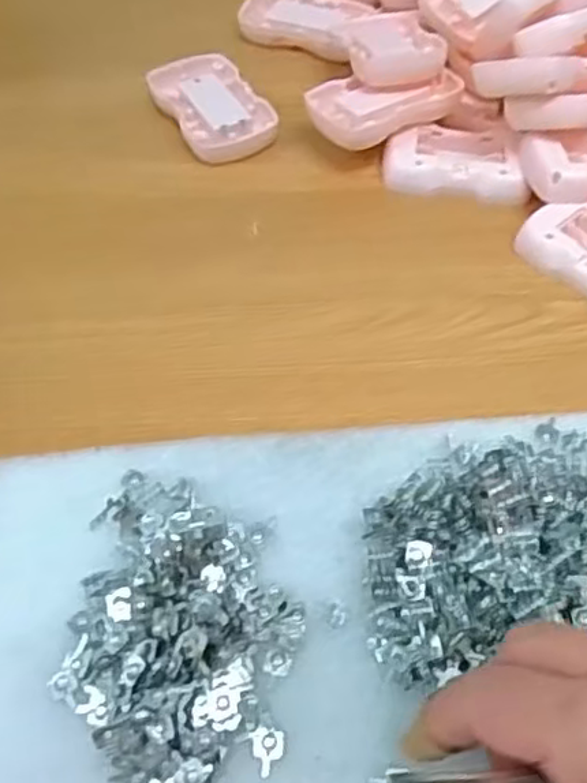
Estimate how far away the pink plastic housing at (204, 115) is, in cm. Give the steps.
Edge pixels: (178, 60), (252, 155)
True span ≈ 7.4 cm
Span in the image = √((252 − 178)² + (155 − 60)²) = 120 px
Focal length ≈ 800 px
Depth = focal length × true span / span in the image = 800 × 7.4 / 120 = 49.3 cm
